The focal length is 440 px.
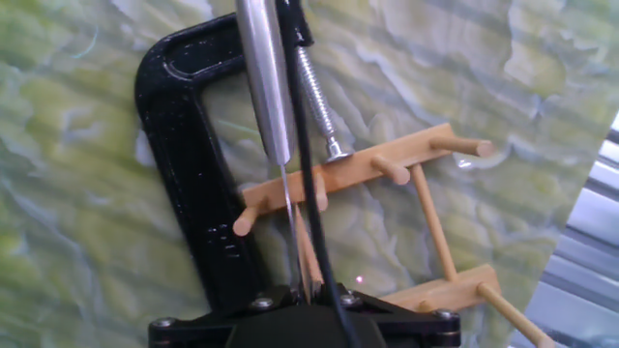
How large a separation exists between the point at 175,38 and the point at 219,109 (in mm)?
58

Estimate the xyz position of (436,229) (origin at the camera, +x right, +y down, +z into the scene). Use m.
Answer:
(0.092, 0.044, 0.325)

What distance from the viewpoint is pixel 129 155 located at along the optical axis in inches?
12.88

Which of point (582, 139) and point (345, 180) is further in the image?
point (582, 139)

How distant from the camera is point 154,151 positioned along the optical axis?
1.040 feet

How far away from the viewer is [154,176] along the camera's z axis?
32.9cm

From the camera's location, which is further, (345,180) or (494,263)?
(494,263)

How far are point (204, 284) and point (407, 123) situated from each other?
195 millimetres

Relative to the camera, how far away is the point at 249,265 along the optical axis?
1.060 ft

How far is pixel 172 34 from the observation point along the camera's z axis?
312 millimetres

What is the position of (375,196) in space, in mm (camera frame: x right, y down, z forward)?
(49, 20, 334)

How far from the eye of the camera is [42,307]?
0.334m

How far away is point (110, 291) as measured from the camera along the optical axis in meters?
0.334

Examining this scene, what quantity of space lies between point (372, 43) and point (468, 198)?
139 millimetres

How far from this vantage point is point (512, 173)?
13.24 inches

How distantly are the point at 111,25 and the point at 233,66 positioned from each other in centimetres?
9.5

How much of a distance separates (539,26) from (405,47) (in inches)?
3.98

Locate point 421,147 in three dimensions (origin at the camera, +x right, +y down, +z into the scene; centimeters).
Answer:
(7.8, -1.6, 31.5)

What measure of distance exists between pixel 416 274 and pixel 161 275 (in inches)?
7.72

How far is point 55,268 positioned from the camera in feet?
1.089
